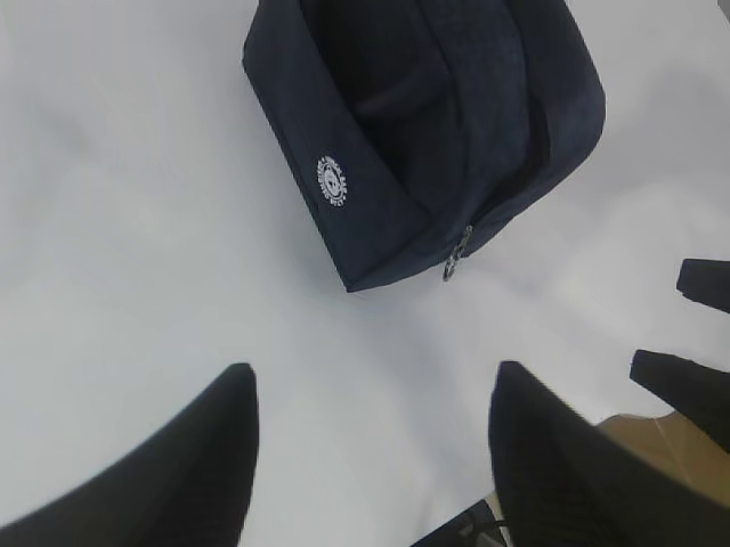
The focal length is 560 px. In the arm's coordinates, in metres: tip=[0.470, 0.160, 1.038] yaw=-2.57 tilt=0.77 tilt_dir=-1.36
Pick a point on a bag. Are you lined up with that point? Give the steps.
Bag: pixel (427, 119)
Going straight down, the gripper lands at: (233, 435)
Error right in the image: about 0.066 m
Error up in the image: about 0.151 m
Image right, in the arm's axes = (cos(yaw), sin(yaw)) = (cos(-2.57), sin(-2.57)) = (-0.841, -0.541)
Image up, in the arm's axes = (-sin(yaw), cos(yaw)) = (0.541, -0.841)
Move = error right * image right + error up * image up = 0.066 * (-0.841, -0.541) + 0.151 * (0.541, -0.841) = (0.026, -0.163) m
Goal = tip + move = (0.470, 0.160) + (0.026, -0.163) = (0.496, -0.003) m
Length of the move = sqrt(0.026^2 + (-0.163)^2) = 0.165 m
Lined up (within 0.02 m)? 0.165 >= 0.02, so no
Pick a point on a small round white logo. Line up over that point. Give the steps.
Small round white logo: pixel (331, 177)
Going straight down, the gripper lands at: (233, 435)
Error right in the image: about 0.042 m
Error up in the image: about 0.161 m
Image right, in the arm's axes = (cos(yaw), sin(yaw)) = (cos(-2.57), sin(-2.57)) = (-0.841, -0.541)
Image up, in the arm's axes = (-sin(yaw), cos(yaw)) = (0.541, -0.841)
Move = error right * image right + error up * image up = 0.042 * (-0.841, -0.541) + 0.161 * (0.541, -0.841) = (0.052, -0.158) m
Goal = tip + move = (0.470, 0.160) + (0.052, -0.158) = (0.522, 0.002) m
Length of the move = sqrt(0.052^2 + (-0.158)^2) = 0.166 m
Already lined up (within 0.02 m)? 0.166 >= 0.02, so no
